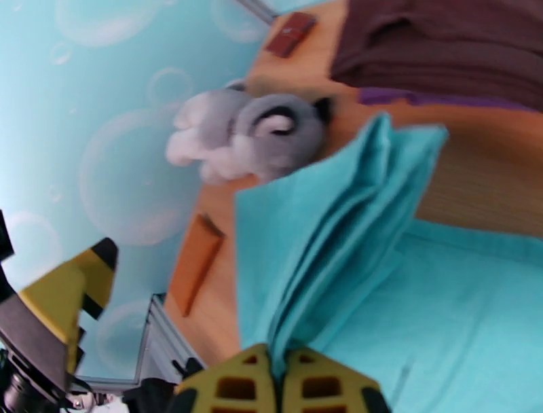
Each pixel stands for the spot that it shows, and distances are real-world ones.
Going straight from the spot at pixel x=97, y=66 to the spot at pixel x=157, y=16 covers 16.6 centimeters.
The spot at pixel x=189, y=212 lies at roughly 61.9 centimeters from the camera.
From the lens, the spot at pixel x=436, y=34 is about 20.8 centimeters away.
